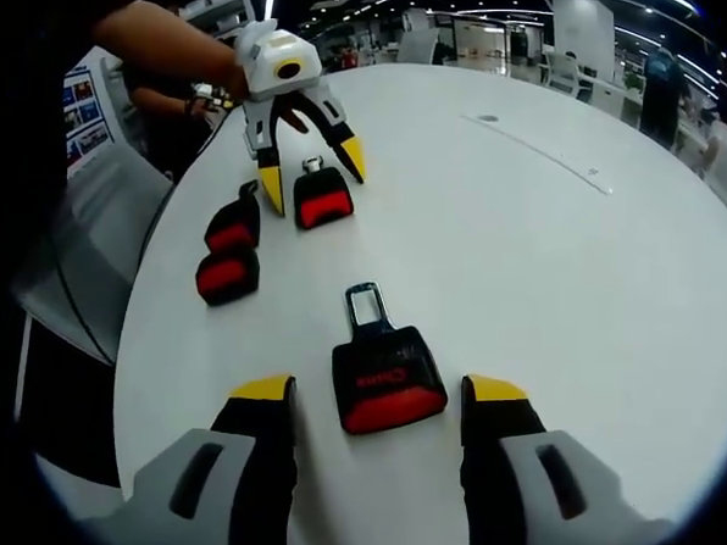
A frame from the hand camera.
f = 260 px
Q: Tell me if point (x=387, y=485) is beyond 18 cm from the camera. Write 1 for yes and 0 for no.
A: 0
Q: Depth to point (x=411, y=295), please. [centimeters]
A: Around 17.6 cm
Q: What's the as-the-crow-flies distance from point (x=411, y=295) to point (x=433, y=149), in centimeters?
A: Around 24.3 cm
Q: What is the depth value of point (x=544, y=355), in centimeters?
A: Around 12.7 cm
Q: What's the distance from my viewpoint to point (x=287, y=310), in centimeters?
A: Around 18.6 cm
